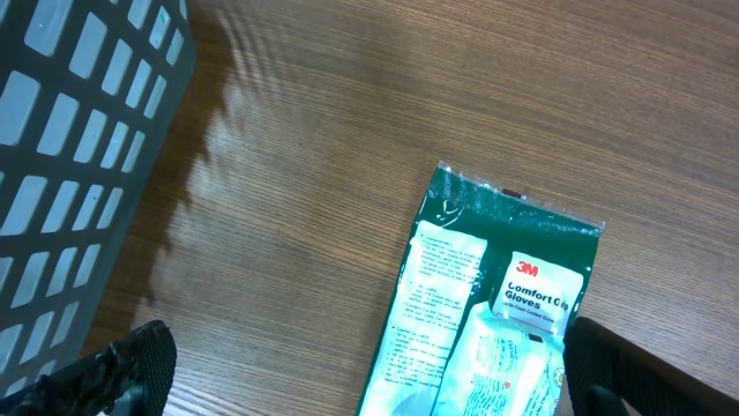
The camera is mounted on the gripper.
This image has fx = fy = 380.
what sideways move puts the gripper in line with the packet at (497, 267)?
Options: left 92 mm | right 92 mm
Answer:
right 92 mm
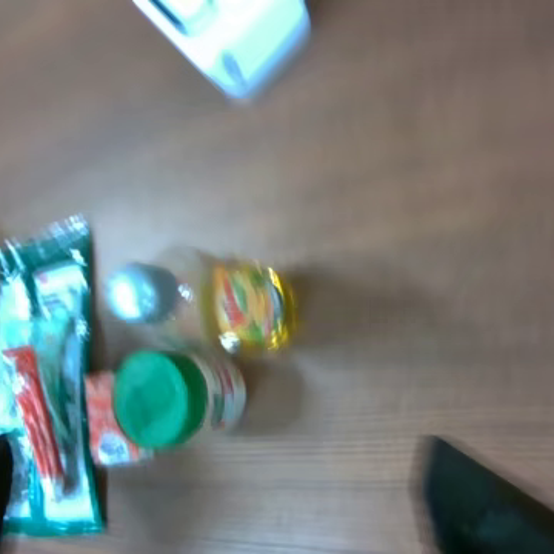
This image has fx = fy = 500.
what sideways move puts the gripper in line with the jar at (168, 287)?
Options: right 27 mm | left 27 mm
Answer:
left 27 mm
